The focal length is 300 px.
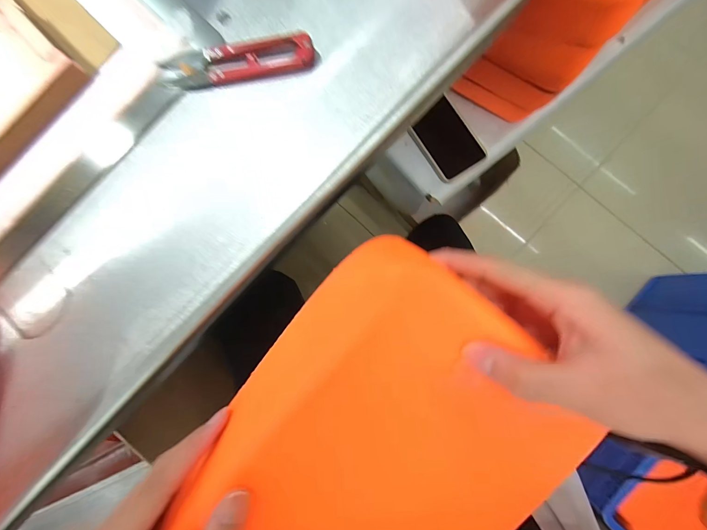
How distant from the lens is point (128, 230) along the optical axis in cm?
29.0

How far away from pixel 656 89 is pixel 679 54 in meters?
0.134

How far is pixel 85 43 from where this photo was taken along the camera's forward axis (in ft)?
0.767

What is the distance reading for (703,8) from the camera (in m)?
1.165

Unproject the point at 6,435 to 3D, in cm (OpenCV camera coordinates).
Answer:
(-27.0, 13.3, 23.5)

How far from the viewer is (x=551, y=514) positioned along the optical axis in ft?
0.878

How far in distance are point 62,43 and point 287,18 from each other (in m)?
0.295

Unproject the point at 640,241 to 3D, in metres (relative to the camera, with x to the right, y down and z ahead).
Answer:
(0.913, -0.076, 0.954)

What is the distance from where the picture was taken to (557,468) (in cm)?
17.5

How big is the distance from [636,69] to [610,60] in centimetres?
134.7

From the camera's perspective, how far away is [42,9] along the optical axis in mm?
240

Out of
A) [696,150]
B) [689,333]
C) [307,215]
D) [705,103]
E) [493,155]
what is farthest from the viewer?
[696,150]

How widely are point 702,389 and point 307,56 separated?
0.949 feet

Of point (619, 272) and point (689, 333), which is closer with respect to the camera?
point (689, 333)

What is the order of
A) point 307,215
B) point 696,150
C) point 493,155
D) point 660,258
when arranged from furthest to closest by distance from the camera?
1. point 696,150
2. point 660,258
3. point 493,155
4. point 307,215

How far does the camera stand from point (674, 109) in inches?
55.00

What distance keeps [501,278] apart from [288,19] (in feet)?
1.565

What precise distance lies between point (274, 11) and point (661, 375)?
0.557 metres

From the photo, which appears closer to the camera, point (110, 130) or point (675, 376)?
point (675, 376)

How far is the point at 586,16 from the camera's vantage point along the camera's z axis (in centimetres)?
27.3

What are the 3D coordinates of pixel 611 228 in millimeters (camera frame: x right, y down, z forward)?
(836, -118, 971)

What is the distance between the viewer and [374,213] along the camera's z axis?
1094 millimetres

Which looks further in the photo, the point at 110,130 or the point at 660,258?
the point at 660,258
